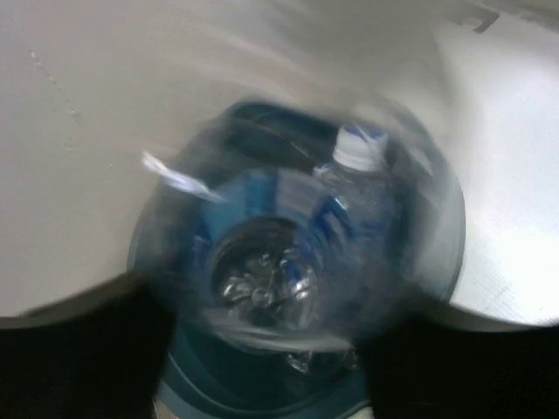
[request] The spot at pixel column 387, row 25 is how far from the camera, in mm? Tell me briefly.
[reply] The spot at pixel column 387, row 25 lies at roughly 552 millimeters from the camera.
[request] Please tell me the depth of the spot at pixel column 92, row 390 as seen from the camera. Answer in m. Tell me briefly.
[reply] The camera sees the spot at pixel column 92, row 390 at a depth of 0.078 meters.
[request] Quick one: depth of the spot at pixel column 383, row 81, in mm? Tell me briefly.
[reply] In camera coordinates, the spot at pixel column 383, row 81 has a depth of 511 millimeters.
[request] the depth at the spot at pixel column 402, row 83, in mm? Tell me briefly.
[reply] The camera is separated from the spot at pixel column 402, row 83 by 491 millimeters.
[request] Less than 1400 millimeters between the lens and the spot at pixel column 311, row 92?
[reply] Yep
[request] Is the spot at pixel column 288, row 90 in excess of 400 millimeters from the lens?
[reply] Yep
